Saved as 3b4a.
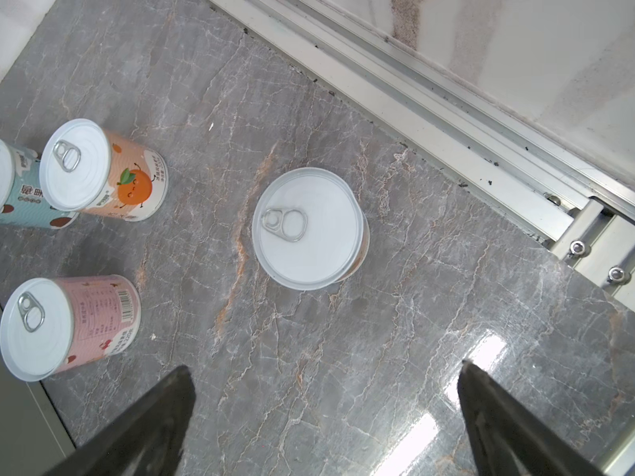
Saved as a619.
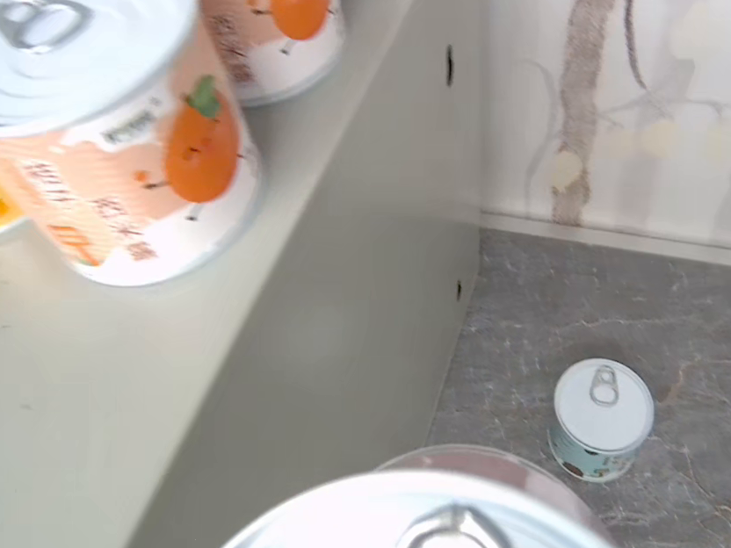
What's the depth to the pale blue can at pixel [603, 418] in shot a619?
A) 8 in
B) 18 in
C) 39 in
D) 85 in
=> B
